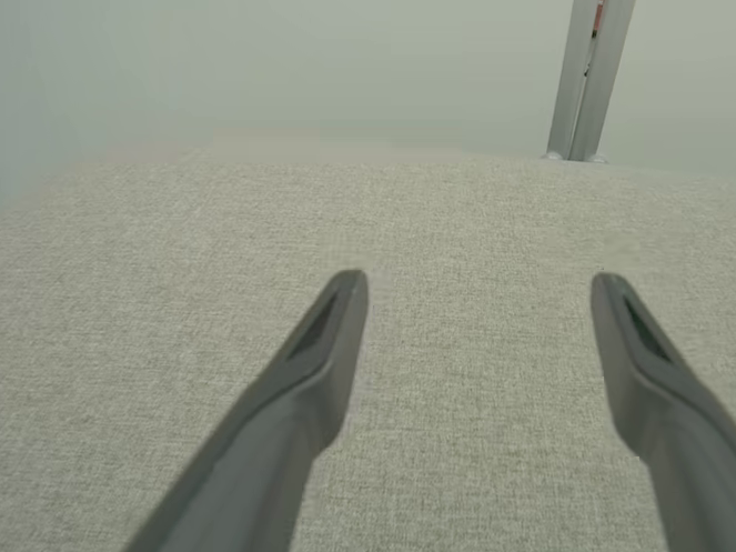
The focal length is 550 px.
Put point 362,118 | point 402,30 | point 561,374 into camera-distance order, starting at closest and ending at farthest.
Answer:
point 561,374 < point 402,30 < point 362,118

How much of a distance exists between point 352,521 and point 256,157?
0.301 metres

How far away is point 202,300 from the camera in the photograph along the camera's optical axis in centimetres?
28.1

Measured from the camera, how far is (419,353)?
24.5cm

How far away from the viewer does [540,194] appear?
36.5cm

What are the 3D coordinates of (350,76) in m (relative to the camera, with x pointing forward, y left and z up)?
(0.714, 0.022, 0.262)

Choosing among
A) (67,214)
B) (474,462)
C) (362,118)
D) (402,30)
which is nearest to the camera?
(474,462)

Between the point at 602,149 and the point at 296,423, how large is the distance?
75.9cm

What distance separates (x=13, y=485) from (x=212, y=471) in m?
0.180

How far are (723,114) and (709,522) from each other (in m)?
0.800

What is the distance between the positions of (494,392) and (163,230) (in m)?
0.216

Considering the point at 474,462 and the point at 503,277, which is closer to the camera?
the point at 474,462

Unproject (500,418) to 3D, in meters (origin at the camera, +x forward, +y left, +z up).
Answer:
(0.216, -0.054, -0.058)

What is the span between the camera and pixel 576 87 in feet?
2.239

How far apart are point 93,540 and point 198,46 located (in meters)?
0.658

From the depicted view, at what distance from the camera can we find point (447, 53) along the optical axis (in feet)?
2.235

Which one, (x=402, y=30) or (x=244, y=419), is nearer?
(x=244, y=419)

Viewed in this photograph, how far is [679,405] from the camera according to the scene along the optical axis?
0.226 feet

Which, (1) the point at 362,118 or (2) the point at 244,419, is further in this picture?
(1) the point at 362,118

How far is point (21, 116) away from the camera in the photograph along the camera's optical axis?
800 mm

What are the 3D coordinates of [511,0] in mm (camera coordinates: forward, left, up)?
(633, -174, 339)

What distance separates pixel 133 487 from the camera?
0.205 meters

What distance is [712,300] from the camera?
0.265 meters
